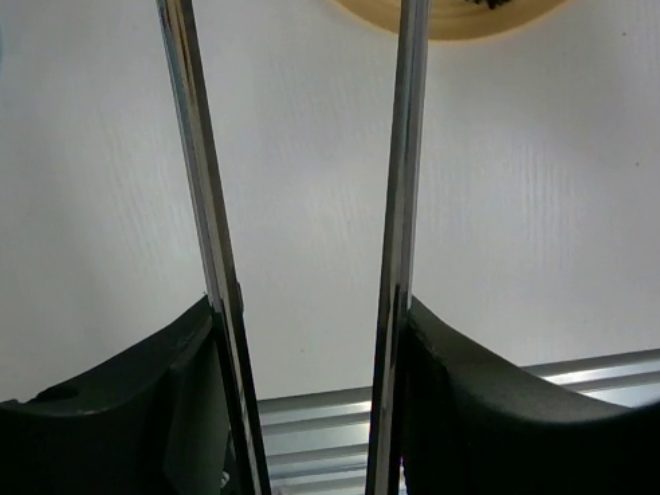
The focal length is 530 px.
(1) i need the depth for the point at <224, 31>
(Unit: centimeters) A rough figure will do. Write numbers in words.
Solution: Thirty centimetres.
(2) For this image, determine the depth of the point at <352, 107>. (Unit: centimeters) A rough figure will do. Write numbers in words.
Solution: Thirty-one centimetres.
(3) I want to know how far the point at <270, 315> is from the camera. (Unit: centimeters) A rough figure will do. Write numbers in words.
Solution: Thirty-seven centimetres.
